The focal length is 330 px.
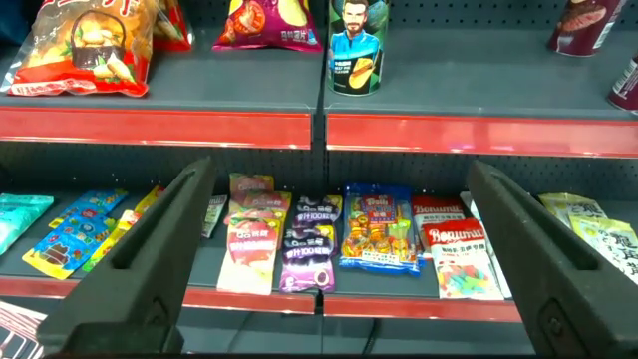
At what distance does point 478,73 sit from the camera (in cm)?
44.3

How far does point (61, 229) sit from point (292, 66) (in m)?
0.687

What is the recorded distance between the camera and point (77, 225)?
30.38 inches

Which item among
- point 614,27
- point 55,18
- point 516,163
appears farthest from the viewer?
point 516,163

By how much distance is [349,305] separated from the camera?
2.132ft

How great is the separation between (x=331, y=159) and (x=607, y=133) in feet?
1.710

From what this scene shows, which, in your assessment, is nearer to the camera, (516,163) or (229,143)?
(229,143)

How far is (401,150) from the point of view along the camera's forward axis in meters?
0.372

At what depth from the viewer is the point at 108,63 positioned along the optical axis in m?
0.394

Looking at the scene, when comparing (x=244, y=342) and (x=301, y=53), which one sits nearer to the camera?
(x=301, y=53)

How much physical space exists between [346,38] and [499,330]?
0.909 m

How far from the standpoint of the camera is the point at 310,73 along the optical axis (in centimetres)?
45.0

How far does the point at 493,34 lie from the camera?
56.1 cm

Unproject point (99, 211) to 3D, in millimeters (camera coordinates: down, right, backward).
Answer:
(64, -533, -802)

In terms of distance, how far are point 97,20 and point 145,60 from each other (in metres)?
0.065

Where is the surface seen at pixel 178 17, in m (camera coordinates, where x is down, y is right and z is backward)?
(-0.263, -0.217, -0.515)

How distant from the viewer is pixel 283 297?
643mm

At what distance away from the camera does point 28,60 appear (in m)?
0.421

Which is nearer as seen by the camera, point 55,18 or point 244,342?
point 55,18

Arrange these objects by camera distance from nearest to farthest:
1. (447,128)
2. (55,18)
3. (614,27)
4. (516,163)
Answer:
(447,128) < (55,18) < (614,27) < (516,163)

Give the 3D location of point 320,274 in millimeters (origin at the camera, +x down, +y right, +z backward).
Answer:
(179, 5, -662)

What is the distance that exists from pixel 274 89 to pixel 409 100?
0.163 m

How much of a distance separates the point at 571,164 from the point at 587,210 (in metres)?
0.119
